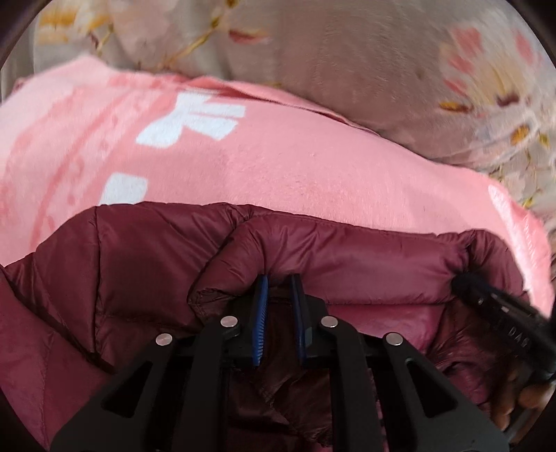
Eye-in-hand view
- What depth would a depth sensor at the camera report for the grey floral bedcover located at (365,63)? A rough figure will do. Use a full sentence.
- The camera sees the grey floral bedcover located at (365,63) at a depth of 0.17 metres.
- Straight-line distance, the pink blanket located at (278,167) to the grey floral bedcover located at (365,63)? A rough figure will do. Use a full sentence.
- The grey floral bedcover located at (365,63) lies at a distance from the pink blanket located at (278,167) of about 0.16 metres.
- Camera distance of the pink blanket located at (278,167)? A rough figure will do. Use a full sentence.
- Looking through the camera, the pink blanket located at (278,167) is about 0.17 metres away.
- Tell me: the spot at (198,377) or the maroon puffer jacket located at (348,257), which is nearer the camera? Use a full sentence.
- Measured from the camera, the closer of the spot at (198,377) and the maroon puffer jacket located at (348,257) is the spot at (198,377).
- Camera-to-spot at (205,103) range? A rough figure will do. Use a full sentence.
- Measured from the camera, the spot at (205,103) is 0.20 metres away.
- Is the spot at (115,169) nearer the camera than the spot at (144,299), or is it the reverse? Use a full sentence.
- Looking at the spot at (115,169) and the spot at (144,299), what sits nearer the lens is the spot at (144,299).
- distance from camera to the spot at (409,327)? A rough figure will do. Use a full sentence.
- From the viewpoint of this photo, the spot at (409,327) is 0.11 metres away.
